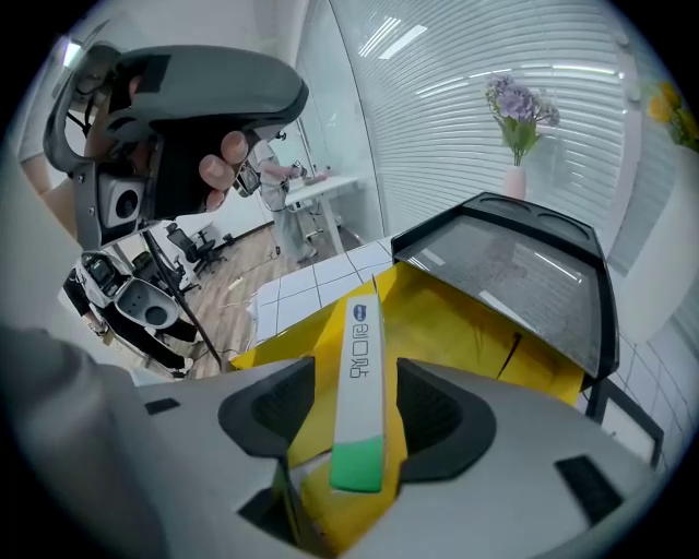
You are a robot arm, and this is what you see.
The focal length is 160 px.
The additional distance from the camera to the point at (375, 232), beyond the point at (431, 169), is 0.85 m.
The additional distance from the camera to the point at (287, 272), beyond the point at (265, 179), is 0.51 m.
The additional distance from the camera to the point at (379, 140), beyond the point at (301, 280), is 0.47 m.
